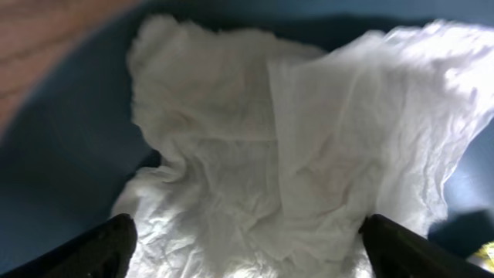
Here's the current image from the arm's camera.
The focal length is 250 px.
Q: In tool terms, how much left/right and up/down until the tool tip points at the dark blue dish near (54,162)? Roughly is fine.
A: 9 cm left; 1 cm up
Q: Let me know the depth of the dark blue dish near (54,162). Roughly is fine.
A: around 12 cm
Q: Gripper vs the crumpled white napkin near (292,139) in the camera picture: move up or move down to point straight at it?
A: up
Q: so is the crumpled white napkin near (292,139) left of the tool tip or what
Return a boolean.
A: false
